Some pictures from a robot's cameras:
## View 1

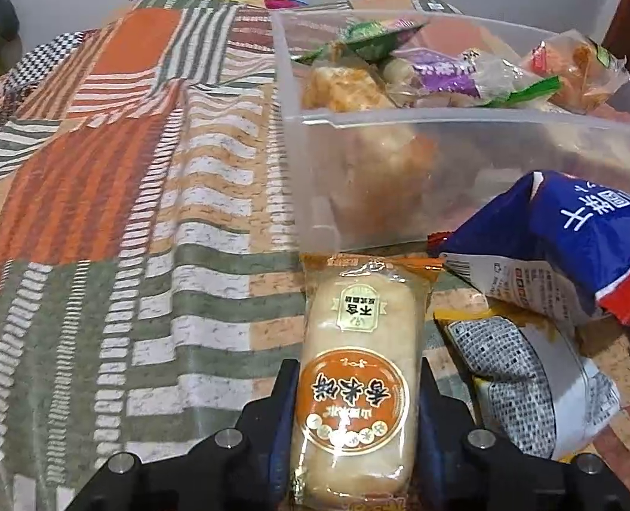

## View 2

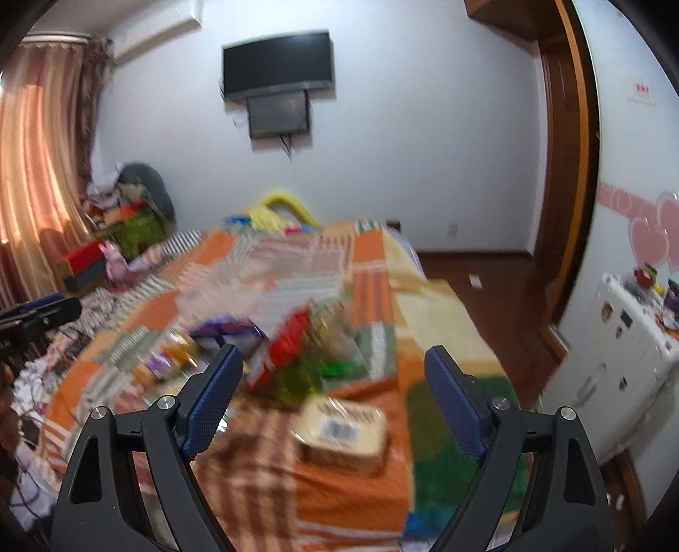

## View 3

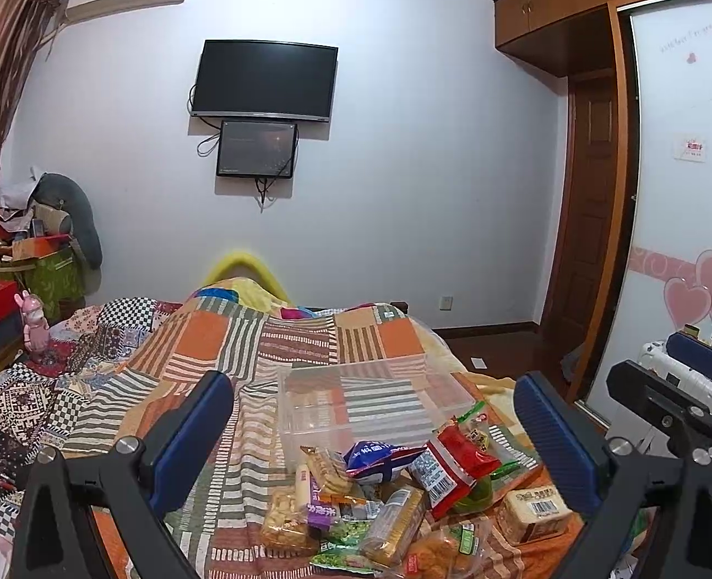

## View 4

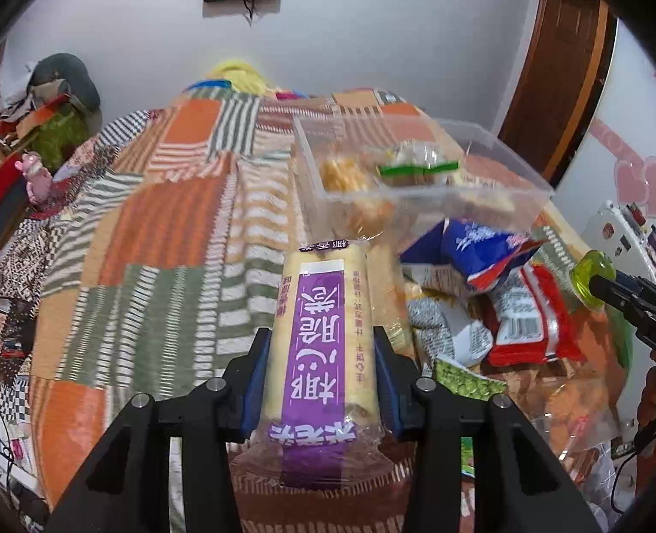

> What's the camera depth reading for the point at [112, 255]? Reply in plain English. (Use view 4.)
The point at [112, 255] lies at roughly 240 mm from the camera.
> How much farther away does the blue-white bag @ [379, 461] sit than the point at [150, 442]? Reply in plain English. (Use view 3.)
The depth offset of the blue-white bag @ [379, 461] relative to the point at [150, 442] is 246 mm.
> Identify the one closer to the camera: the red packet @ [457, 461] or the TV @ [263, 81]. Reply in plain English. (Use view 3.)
Of the red packet @ [457, 461] and the TV @ [263, 81], the lower depth value goes to the red packet.
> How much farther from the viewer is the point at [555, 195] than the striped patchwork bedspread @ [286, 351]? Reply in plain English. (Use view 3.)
The depth gap between the striped patchwork bedspread @ [286, 351] and the farther point at [555, 195] is 1290 mm.
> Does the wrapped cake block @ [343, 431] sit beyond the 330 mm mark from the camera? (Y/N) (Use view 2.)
N
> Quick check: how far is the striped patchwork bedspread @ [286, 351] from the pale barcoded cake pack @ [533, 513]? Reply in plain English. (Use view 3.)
The distance of the striped patchwork bedspread @ [286, 351] from the pale barcoded cake pack @ [533, 513] is about 648 mm.
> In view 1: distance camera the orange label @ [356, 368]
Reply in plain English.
The image puts the orange label @ [356, 368] at a depth of 99 mm.
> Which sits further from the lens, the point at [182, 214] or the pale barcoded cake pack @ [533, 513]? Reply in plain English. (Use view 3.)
Comparing the pale barcoded cake pack @ [533, 513] with the point at [182, 214], the object at greater depth is the point at [182, 214].
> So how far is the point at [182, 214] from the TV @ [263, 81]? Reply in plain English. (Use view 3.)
The distance from the point at [182, 214] to the TV @ [263, 81] is 785 mm.
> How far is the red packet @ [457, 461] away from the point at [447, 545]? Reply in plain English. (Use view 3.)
The 3D distance between the red packet @ [457, 461] and the point at [447, 545] comes to 107 mm.
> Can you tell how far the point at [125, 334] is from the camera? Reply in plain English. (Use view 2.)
The depth of the point at [125, 334] is 399 mm.
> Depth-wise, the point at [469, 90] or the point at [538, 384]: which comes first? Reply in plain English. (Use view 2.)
Between the point at [469, 90] and the point at [538, 384], the one closer to the camera is the point at [538, 384].
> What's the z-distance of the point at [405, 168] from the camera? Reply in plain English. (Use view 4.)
The point at [405, 168] lies at roughly 226 mm from the camera.
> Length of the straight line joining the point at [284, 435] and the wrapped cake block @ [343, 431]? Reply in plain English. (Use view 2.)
The segment joining the point at [284, 435] and the wrapped cake block @ [343, 431] has a length of 64 mm.
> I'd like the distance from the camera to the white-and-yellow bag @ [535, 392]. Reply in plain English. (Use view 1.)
Measured from the camera, the white-and-yellow bag @ [535, 392] is 91 mm away.
